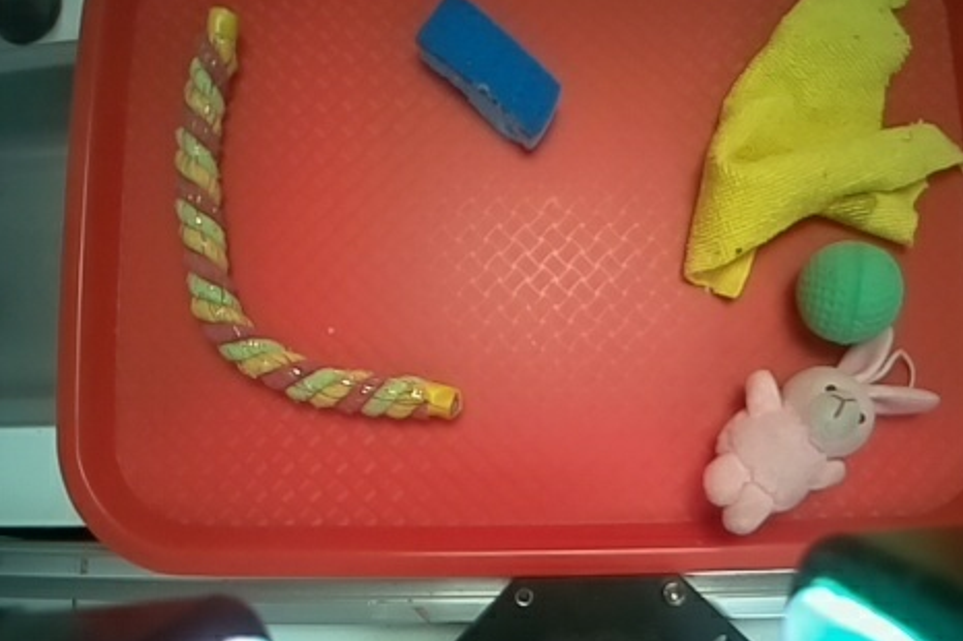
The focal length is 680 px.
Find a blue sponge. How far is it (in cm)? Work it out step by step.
Pixel: (486, 67)
Opposite edges: (431, 13), (548, 126)
Span in pixels = √((548 - 431)² + (126 - 13)²) = 163 px
Actual span ≈ 7.2 cm
Distance = focal length × actual span / span in pixels = 680 × 7.2 / 163 = 30.0 cm
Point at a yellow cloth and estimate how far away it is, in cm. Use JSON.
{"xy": [819, 129], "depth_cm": 29.6}
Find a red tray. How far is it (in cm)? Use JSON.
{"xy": [536, 548], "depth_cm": 27.9}
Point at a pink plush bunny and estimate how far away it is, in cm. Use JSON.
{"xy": [806, 441], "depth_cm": 27.8}
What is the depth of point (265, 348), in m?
0.290
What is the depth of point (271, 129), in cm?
29.7
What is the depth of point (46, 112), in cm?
31.2
